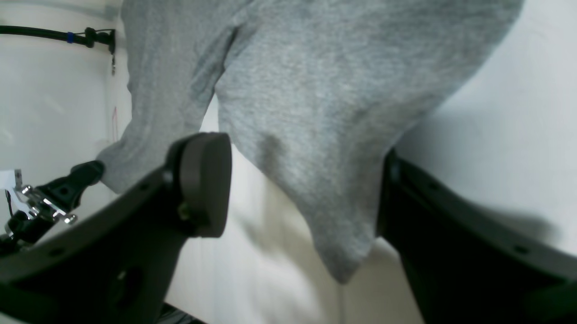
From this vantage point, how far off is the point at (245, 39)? 20.7 cm.
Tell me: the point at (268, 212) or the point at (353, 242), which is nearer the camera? The point at (353, 242).
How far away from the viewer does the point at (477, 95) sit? 9.4 cm.
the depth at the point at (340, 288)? 13.9 cm.
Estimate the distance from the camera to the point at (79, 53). 73.0 cm.
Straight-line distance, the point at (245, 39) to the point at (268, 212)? 14.4 cm.
